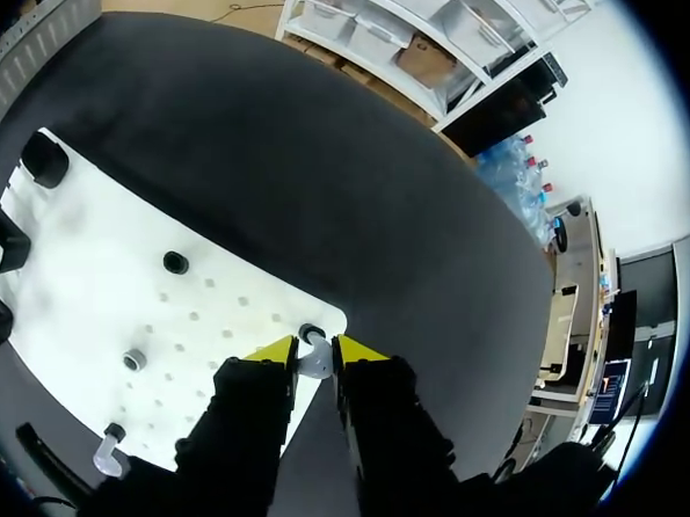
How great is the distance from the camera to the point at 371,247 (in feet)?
0.53

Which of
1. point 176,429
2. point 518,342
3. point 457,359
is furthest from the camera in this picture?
point 518,342

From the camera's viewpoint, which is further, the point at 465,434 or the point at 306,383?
the point at 465,434

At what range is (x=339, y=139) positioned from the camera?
0.536 feet

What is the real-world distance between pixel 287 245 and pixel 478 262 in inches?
6.91

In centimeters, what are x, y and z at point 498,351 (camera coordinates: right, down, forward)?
(16.6, 10.1, 21.3)

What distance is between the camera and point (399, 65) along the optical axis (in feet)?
3.66

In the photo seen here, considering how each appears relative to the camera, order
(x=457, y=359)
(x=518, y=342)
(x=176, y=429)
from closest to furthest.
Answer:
(x=176, y=429), (x=457, y=359), (x=518, y=342)

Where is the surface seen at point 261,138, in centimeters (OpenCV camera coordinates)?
(-5.3, -7.8, 13.9)

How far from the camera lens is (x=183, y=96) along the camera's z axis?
0.12m

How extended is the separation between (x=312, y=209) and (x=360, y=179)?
4.3cm

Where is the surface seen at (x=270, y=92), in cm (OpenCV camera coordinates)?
(-5.3, -12.5, 14.6)

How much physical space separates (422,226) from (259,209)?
0.12 m

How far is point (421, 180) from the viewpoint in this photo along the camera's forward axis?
0.626ft

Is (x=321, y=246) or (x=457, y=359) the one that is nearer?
(x=321, y=246)

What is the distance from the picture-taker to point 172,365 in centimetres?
9.6

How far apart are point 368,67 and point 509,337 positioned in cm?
143.5

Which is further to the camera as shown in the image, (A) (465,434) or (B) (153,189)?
(A) (465,434)

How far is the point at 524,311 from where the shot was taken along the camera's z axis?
0.814ft

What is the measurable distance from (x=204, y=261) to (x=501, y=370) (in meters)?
0.30

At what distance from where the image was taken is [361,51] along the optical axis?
1.00 metres

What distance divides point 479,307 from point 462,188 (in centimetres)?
11.5

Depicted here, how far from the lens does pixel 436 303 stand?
0.588 ft
